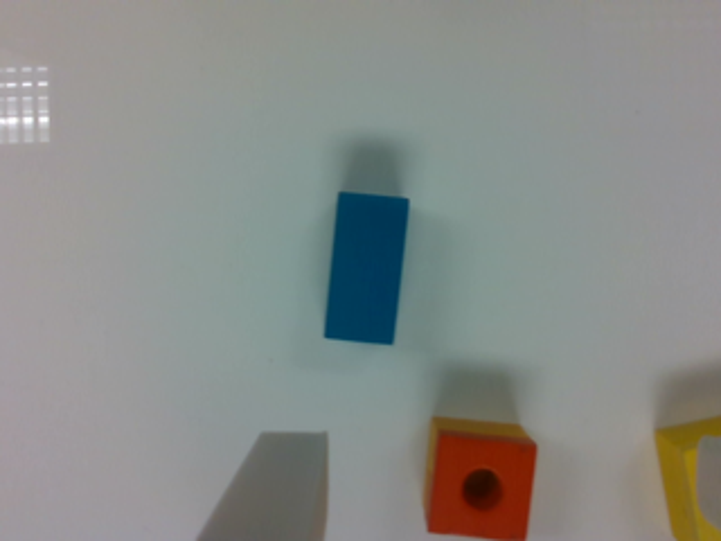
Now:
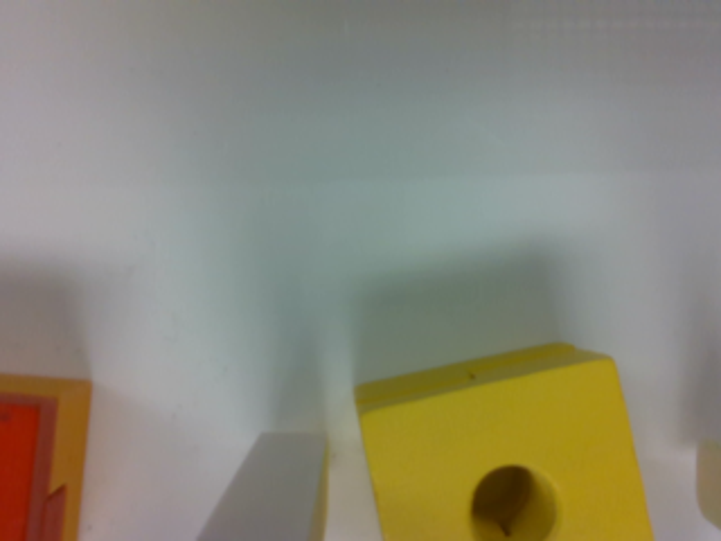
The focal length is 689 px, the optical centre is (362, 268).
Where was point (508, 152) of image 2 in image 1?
out of view
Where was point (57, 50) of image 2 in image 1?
[503, 259]
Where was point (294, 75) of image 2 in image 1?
[624, 269]
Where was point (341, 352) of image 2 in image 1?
[648, 413]
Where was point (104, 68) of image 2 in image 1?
[527, 268]
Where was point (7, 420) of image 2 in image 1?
[525, 452]
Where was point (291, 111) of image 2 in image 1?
[623, 288]
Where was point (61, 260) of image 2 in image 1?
[506, 365]
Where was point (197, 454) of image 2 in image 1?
[574, 463]
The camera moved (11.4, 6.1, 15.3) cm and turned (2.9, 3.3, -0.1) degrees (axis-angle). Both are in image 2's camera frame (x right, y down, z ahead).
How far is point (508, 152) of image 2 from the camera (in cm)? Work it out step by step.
Same point in image 1: out of view, so can't triangulate
Depth by eye ≈ 16.2 cm
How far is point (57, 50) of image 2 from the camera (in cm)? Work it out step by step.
Same point in image 1: (503, 259)
Lens distortion: small
With the camera's turn undone = (503, 259) rotated by (-2.9, -3.3, 0.1) degrees = (462, 294)
Shift in x = 462 − 57 = 405 px
Pixels from centre = 462 − 362 = 100 px
Depth = (focal length × move right − pixels from centre × move ahead) / shift = (689 × 11.4 − 100 × 15.3) / 405 = (7854.6 − 1530) / 405 = 6324.6 / 405 = 15.6 cm
